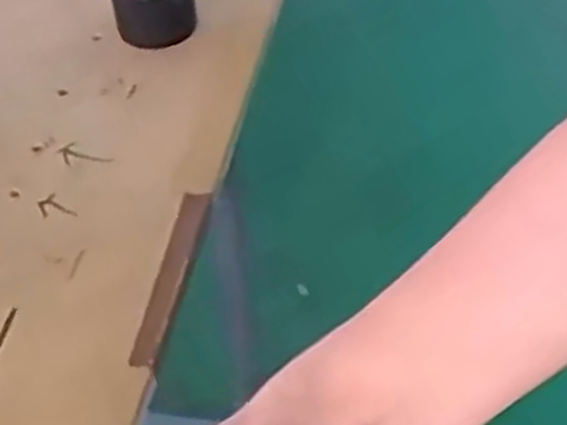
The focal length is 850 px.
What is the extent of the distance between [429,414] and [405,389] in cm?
1.3

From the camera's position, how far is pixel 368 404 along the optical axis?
1.014 feet

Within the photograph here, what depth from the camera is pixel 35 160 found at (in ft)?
1.867

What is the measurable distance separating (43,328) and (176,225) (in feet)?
0.293

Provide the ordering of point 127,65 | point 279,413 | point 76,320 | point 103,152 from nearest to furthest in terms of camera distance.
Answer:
point 279,413, point 76,320, point 103,152, point 127,65

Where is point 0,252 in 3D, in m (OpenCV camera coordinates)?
(-0.163, 0.021, 0.522)

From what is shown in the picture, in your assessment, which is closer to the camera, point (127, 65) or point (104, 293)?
point (104, 293)

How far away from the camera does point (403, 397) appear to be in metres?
0.310

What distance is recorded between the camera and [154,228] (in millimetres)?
527

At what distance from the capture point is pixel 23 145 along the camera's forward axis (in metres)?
0.577

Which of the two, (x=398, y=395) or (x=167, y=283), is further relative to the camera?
(x=167, y=283)

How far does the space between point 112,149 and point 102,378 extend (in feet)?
0.567

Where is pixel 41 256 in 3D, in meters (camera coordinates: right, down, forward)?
(-0.139, 0.024, 0.521)

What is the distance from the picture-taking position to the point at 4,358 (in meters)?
0.472

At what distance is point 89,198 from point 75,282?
0.207 ft

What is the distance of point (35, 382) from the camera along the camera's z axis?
18.11 inches

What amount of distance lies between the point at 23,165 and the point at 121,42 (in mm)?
139

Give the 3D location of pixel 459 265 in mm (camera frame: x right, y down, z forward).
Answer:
(66, 20, 318)

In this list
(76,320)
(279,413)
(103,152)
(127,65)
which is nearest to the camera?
(279,413)

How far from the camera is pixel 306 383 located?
1.028 feet

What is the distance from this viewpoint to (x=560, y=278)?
1.010 ft

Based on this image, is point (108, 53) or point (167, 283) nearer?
point (167, 283)

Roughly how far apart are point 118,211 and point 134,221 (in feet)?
0.043
